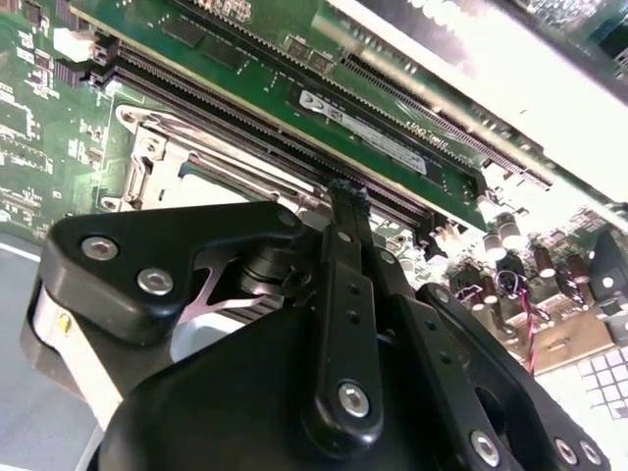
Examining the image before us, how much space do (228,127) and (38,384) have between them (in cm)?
15.8

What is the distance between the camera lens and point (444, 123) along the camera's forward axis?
0.125m

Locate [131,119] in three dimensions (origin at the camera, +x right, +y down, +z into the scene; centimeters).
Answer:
(-7.1, -4.5, 15.2)

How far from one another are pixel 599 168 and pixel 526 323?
0.148 metres

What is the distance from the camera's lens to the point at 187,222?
91mm

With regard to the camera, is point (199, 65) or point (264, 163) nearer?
point (199, 65)

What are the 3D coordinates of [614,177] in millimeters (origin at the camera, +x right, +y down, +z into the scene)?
(50, -9, 64)

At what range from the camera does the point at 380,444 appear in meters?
0.064

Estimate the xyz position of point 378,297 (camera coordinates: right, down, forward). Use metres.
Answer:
(0.018, 0.017, 0.106)

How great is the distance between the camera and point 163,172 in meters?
0.160

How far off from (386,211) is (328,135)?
5.9 cm

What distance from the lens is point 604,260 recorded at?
0.541 feet

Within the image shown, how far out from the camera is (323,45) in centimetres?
12.2

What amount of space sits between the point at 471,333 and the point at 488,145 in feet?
0.208

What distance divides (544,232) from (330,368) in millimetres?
141

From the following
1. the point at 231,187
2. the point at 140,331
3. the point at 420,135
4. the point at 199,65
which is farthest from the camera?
the point at 231,187

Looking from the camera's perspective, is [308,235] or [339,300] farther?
[308,235]

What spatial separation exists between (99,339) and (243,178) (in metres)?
0.101

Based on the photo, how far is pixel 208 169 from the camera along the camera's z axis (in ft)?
0.525

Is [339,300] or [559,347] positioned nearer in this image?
[339,300]

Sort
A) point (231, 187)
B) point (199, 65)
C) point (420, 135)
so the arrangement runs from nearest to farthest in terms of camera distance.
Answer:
1. point (199, 65)
2. point (420, 135)
3. point (231, 187)

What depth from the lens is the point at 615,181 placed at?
0.210ft

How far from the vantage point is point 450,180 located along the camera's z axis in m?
0.136
